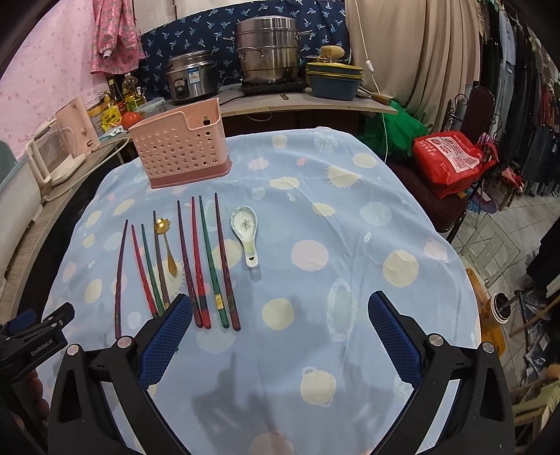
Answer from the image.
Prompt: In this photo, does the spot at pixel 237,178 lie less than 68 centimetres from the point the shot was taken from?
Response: yes

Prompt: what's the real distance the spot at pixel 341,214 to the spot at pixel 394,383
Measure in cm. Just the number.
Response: 23.1

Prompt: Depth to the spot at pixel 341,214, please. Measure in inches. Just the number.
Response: 11.9

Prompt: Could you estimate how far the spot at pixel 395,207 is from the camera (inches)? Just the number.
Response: 11.6

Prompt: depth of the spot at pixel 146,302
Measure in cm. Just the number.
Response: 23.4

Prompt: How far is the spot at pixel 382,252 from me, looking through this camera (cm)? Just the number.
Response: 24.9

